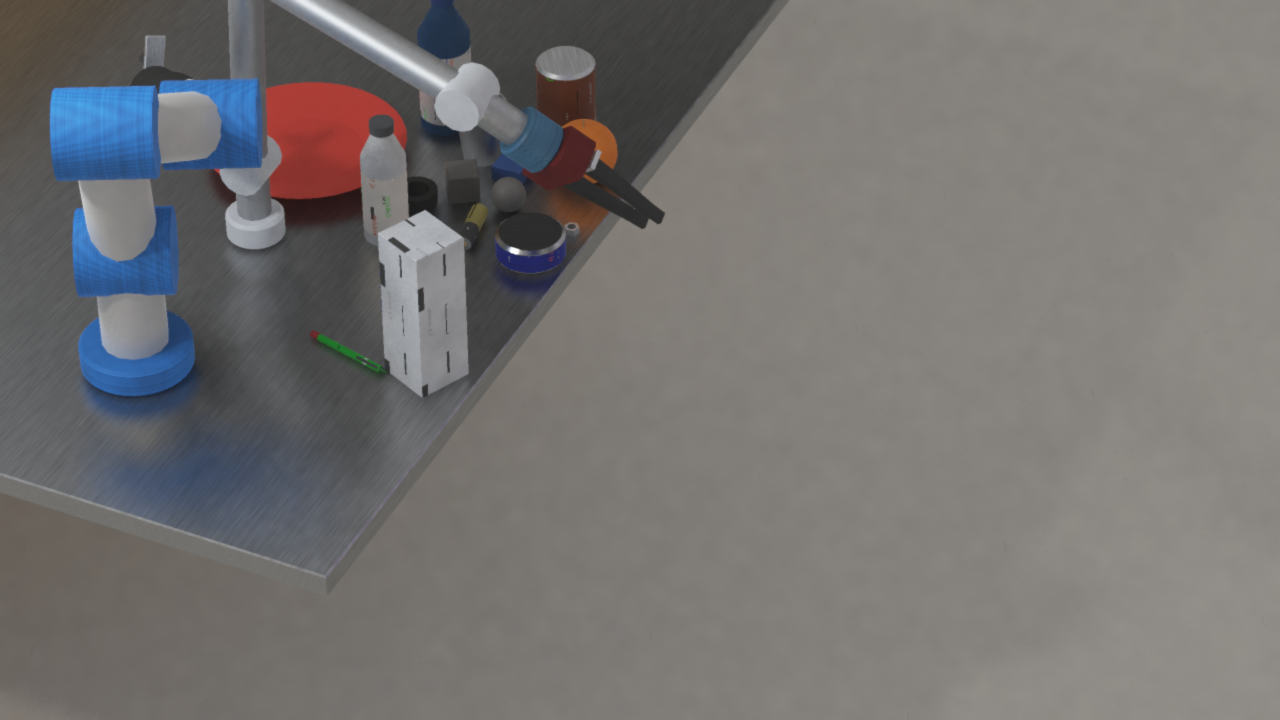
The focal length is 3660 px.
The camera's distance to the ball at (508, 194) comes out to fifteen feet.
The camera's distance to the can at (566, 84) comes out to fifteen feet.
The camera's distance to the box at (423, 303) comes out to thirteen feet.
